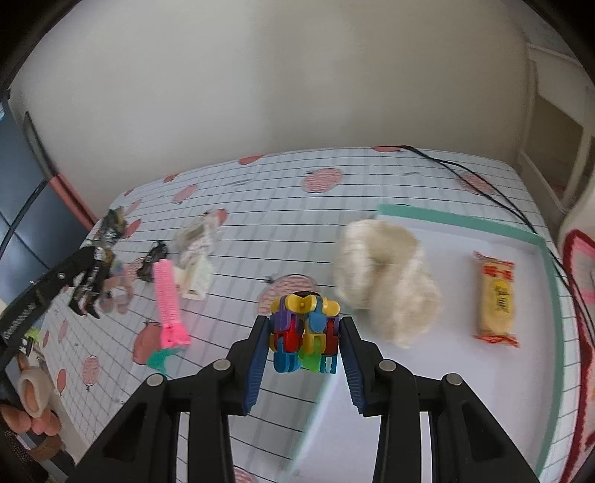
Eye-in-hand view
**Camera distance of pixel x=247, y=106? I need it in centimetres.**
roughly 44.4 centimetres

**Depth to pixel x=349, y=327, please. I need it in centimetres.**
roughly 10.4 centimetres

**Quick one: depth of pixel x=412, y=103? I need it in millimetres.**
roughly 345 millimetres

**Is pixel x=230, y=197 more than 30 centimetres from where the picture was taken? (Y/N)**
Y

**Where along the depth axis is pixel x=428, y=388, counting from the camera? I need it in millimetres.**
roughly 66 millimetres

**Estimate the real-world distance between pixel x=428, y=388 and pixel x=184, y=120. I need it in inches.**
roughly 28.6 inches

